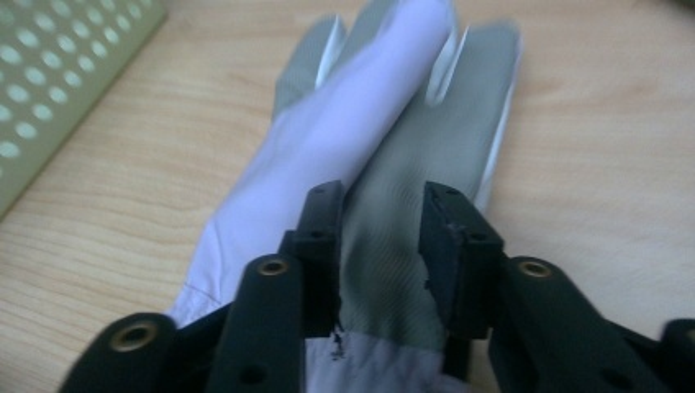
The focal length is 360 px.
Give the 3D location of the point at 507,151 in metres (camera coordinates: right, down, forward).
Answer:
(0.070, -0.020, 0.156)

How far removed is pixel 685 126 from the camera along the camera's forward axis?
5.63 inches

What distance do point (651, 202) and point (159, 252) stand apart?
0.210 meters

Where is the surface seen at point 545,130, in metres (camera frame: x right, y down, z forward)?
(0.088, -0.029, 0.157)

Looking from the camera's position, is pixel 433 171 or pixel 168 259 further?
pixel 168 259

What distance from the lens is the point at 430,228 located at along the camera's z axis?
0.090 m

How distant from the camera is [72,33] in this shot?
0.762ft

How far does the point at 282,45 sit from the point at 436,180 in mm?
170

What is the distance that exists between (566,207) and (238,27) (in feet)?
0.808

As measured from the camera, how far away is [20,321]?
170 mm

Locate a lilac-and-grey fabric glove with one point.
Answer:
(386,140)

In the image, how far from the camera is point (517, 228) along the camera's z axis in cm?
13.8

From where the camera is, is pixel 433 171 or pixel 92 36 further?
pixel 92 36

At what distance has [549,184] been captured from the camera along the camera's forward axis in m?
0.144

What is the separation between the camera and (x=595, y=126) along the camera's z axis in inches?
5.99

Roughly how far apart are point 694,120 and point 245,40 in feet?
0.827

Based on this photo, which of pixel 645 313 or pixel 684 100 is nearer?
pixel 645 313

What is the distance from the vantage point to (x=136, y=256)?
17.5 cm
